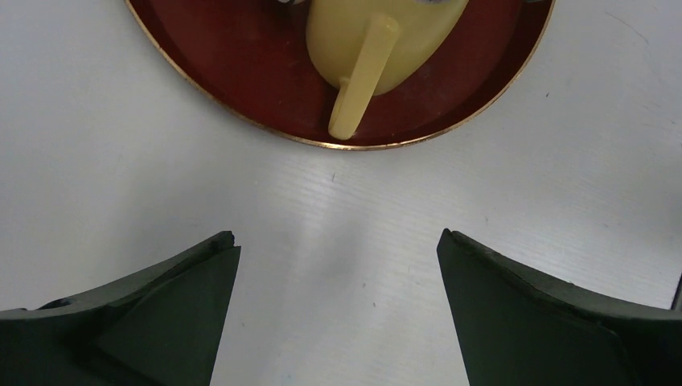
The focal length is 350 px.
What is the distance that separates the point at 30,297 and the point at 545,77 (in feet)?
1.28

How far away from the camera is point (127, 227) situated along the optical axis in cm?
22.0

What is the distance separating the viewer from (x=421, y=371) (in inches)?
10.26

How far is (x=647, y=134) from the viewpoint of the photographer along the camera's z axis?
0.967 feet

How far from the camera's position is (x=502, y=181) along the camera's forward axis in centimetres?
27.0

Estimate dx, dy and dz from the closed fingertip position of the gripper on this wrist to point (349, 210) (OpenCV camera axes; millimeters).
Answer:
(4, -8, 98)

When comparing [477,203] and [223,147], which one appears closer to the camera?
[223,147]

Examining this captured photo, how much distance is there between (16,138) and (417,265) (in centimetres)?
27.0

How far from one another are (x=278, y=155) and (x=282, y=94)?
41mm

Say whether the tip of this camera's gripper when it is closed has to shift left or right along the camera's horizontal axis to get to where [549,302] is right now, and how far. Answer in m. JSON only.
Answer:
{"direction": "right", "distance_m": 0.045}

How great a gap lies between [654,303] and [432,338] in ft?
0.68

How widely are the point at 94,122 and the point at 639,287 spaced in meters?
0.44

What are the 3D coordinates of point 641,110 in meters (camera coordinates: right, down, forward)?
(0.251, -0.073, 0.293)

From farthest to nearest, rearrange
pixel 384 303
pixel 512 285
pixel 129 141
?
pixel 384 303
pixel 129 141
pixel 512 285

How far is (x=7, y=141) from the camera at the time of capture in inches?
8.13

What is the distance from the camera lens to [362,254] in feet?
0.82

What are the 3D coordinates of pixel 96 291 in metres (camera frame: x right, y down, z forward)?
(-0.060, 0.023, 0.083)

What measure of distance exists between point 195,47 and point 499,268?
0.730 ft

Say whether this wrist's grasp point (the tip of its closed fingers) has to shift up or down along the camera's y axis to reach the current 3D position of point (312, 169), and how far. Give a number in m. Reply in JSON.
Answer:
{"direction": "up", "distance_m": 0.037}

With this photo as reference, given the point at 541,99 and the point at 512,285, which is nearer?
the point at 512,285

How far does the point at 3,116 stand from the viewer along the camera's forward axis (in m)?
0.21

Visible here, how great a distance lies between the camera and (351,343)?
0.25 metres

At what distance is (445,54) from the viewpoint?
257 mm

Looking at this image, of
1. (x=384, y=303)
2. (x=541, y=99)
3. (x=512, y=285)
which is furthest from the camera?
(x=541, y=99)

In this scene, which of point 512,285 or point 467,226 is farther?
point 467,226

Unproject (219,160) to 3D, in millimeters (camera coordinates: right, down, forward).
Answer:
(-83, -23, 230)

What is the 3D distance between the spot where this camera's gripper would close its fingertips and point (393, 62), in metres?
0.10
